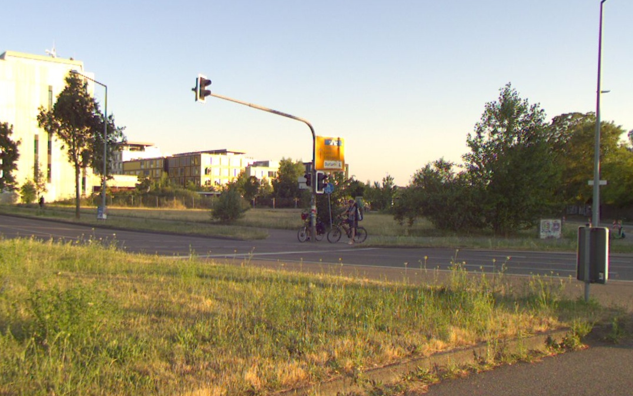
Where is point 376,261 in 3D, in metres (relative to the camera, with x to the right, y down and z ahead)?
(1.59, 1.69, 16.44)

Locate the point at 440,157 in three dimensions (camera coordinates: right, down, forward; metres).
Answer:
(6.58, -2.12, 32.76)

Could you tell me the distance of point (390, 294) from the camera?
26.6 ft

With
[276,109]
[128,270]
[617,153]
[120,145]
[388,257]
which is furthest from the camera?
[617,153]

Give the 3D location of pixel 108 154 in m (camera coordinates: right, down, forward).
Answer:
(-16.36, -3.27, 44.31)

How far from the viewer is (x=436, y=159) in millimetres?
33000

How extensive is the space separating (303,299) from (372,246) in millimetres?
15810

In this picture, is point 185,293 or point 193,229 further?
point 193,229

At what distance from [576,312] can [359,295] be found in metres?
2.66

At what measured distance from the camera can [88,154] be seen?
153ft

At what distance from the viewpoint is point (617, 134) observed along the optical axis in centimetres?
8156

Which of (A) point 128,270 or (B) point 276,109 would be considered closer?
(A) point 128,270

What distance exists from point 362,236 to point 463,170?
24.1 feet

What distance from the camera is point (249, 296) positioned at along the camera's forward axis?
7949 mm

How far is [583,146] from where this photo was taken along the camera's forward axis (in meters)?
82.1

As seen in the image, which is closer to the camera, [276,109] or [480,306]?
[480,306]

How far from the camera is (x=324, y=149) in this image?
26550 mm

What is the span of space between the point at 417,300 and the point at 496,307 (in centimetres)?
101

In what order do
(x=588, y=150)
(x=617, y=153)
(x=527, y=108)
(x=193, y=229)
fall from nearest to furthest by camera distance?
1. (x=193, y=229)
2. (x=527, y=108)
3. (x=617, y=153)
4. (x=588, y=150)

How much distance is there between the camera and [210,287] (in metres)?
8.53

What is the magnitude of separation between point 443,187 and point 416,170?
1.67 meters

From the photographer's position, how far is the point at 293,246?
890 inches

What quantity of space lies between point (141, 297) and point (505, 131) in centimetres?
2850
